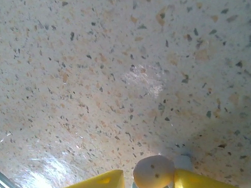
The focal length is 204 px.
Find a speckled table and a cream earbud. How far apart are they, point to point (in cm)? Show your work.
Speckled table: pixel (134, 56), depth ≈ 8.7 cm
Cream earbud: pixel (154, 173), depth ≈ 8.8 cm
Offset across the image ≈ 5.2 cm
Depth offset = 8.8 - 8.7 = 0.1 cm
Straight-line distance = sqrt(offset across the image^2 + depth offset^2) = sqrt(5.2^2 + 0.1^2) = 5.2 cm
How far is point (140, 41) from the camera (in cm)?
8.3
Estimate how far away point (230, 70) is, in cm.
7.2
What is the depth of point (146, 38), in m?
0.081
